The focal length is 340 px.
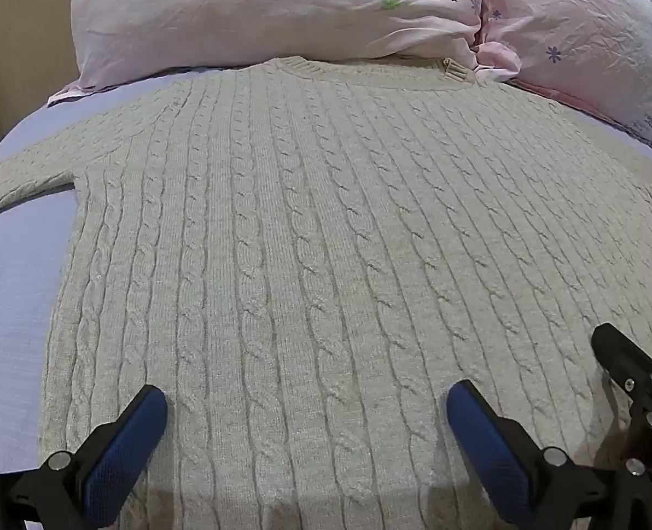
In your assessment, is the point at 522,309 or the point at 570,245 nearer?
the point at 522,309

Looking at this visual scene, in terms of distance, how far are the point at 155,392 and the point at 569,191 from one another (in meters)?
0.284

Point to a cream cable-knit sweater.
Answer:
(298, 243)

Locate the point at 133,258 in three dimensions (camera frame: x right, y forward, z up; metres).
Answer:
(-0.091, 0.144, 0.004)

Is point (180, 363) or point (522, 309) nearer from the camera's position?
point (180, 363)

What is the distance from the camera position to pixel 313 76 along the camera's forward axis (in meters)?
0.302

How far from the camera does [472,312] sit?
0.135 metres

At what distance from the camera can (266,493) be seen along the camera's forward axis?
0.088 meters

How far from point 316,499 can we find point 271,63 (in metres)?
0.371

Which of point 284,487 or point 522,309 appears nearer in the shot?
point 284,487

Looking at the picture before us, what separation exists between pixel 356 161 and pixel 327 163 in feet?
0.058

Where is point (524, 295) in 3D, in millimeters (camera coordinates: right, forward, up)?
(95, 141, -13)

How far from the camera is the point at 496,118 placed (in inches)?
10.53

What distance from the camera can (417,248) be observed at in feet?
0.512

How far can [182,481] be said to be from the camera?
0.087m

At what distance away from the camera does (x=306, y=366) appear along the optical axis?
117 mm

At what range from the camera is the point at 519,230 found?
0.557 ft

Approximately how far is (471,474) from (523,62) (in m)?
0.487
